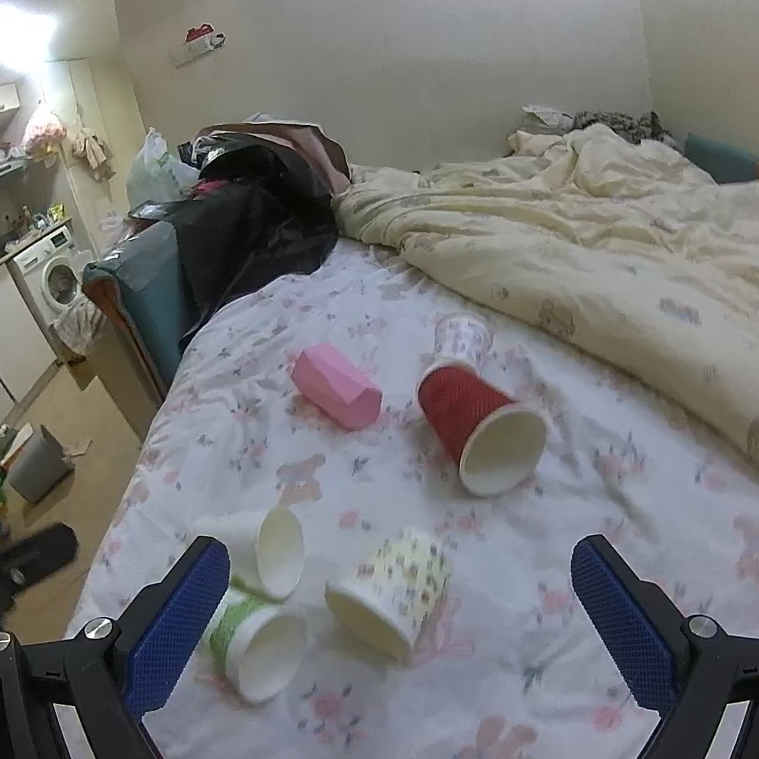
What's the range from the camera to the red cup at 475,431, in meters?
0.322 m.

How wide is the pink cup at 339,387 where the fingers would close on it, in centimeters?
6.1 cm.

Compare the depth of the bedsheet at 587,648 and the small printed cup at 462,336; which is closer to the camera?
The bedsheet.

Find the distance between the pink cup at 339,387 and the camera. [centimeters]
43.1 cm.

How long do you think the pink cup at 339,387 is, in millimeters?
115 mm.

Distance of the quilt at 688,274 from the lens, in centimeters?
44.7 cm.

